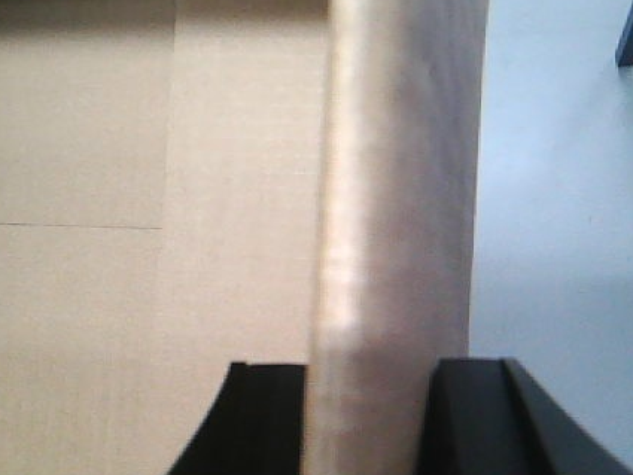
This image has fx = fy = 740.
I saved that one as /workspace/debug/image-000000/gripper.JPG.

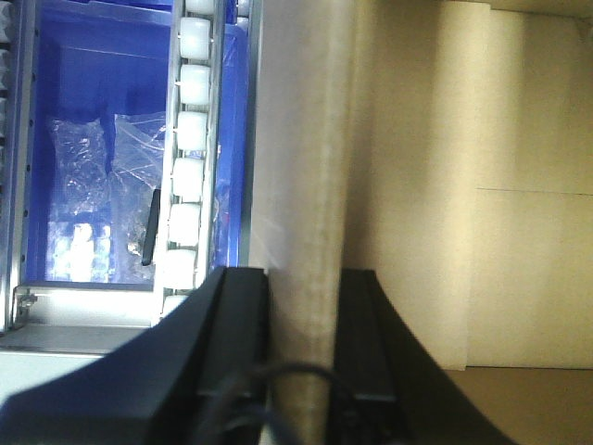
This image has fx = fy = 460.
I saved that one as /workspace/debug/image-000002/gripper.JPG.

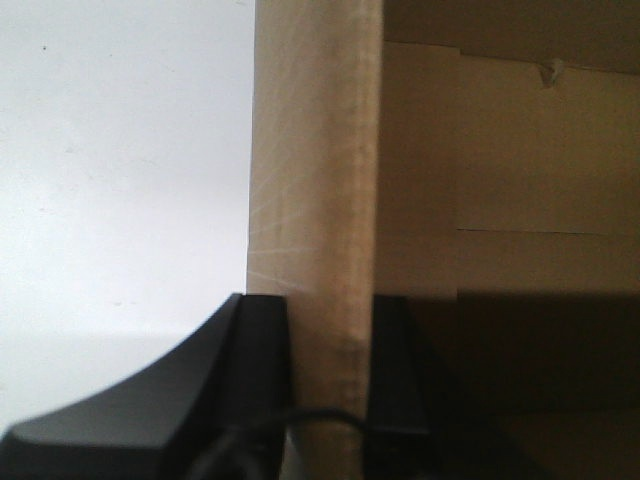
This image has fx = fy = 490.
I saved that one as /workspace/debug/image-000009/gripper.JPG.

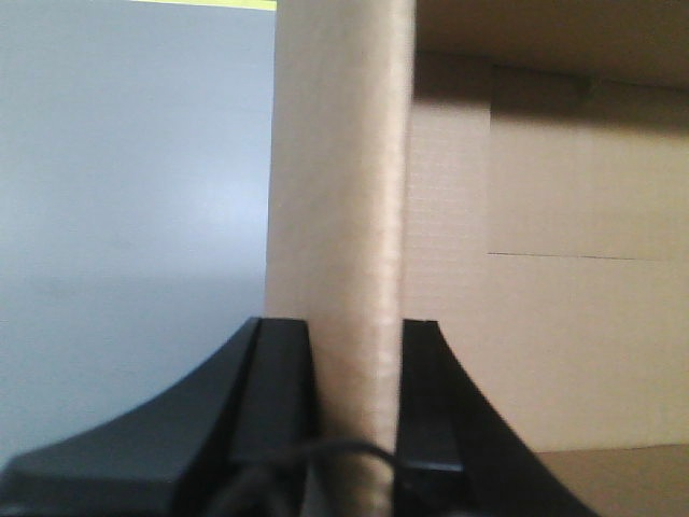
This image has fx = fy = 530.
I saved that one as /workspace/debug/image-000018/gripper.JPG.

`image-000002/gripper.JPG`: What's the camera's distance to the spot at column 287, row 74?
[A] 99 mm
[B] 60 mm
A
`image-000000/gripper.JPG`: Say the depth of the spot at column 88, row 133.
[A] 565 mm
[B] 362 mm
B
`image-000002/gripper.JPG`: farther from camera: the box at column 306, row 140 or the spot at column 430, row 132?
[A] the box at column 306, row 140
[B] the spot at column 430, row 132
B
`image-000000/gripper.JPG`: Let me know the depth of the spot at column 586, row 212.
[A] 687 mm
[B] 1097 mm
B
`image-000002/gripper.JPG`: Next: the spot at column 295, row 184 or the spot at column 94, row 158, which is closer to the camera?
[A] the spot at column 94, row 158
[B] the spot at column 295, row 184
B
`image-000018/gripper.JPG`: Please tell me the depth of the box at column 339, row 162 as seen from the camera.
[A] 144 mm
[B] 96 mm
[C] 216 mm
B
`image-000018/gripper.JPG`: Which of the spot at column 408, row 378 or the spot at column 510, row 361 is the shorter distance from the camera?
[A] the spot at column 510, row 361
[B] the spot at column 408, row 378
B
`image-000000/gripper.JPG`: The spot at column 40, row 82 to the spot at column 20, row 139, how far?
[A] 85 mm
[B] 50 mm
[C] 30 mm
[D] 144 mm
C
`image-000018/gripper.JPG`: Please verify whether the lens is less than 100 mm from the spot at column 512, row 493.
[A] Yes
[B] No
A
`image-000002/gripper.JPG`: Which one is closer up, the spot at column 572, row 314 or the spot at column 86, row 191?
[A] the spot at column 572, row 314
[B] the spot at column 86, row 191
A
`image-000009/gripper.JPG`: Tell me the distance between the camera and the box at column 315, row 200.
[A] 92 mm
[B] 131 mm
A
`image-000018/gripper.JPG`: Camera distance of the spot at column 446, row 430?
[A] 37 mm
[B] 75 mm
B
